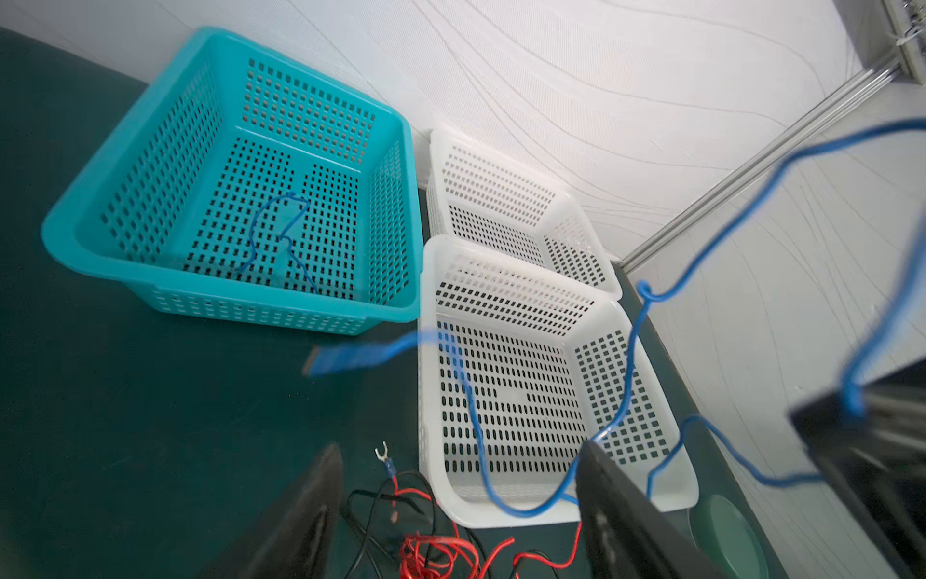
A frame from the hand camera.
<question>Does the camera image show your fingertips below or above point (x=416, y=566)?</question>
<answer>above</answer>
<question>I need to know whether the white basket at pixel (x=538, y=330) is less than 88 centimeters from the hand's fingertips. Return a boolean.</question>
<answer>true</answer>
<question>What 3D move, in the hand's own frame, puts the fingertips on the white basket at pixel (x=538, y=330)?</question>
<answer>13.4 centimeters to the right, 21.0 centimeters down, 36.2 centimeters forward</answer>
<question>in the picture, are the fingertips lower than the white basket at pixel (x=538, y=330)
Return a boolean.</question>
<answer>true</answer>
